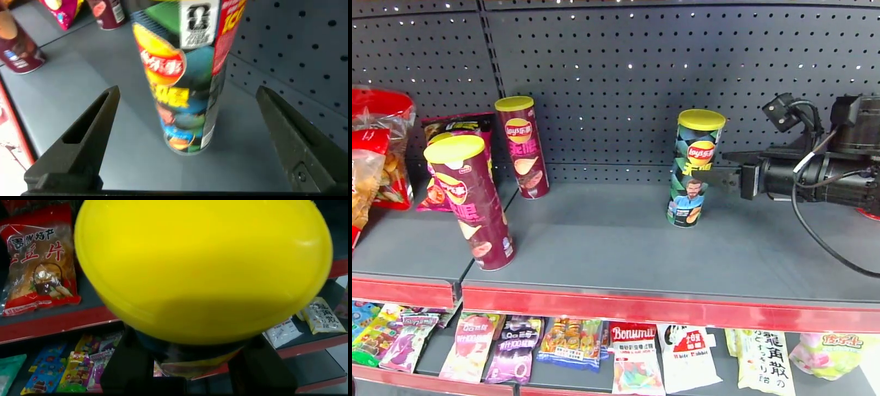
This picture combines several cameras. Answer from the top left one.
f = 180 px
* **depth at the blue can at pixel (187, 81):** 11.3 centimeters
* **depth at the spot at pixel (79, 145):** 7.5 centimeters
* **depth at the spot at pixel (200, 18):** 7.9 centimeters
* **depth at the spot at pixel (27, 57):** 32.6 centimeters
* **depth at the spot at pixel (257, 33):** 22.6 centimeters
